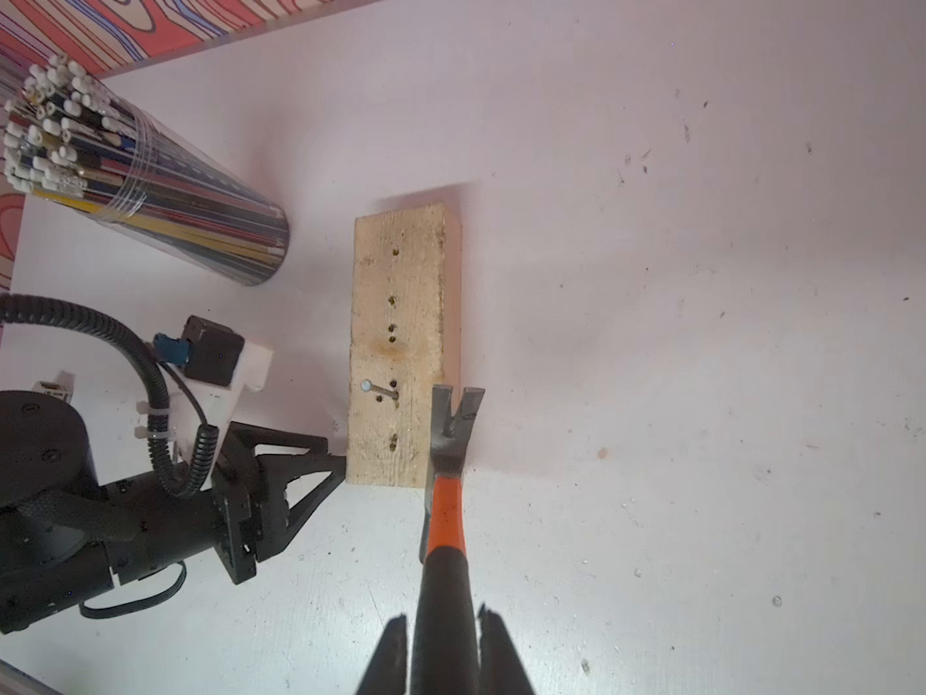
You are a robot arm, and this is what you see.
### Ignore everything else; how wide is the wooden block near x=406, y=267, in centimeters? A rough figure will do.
9 centimeters

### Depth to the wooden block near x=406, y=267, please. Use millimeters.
340 millimeters

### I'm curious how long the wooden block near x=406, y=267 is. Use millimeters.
200 millimeters

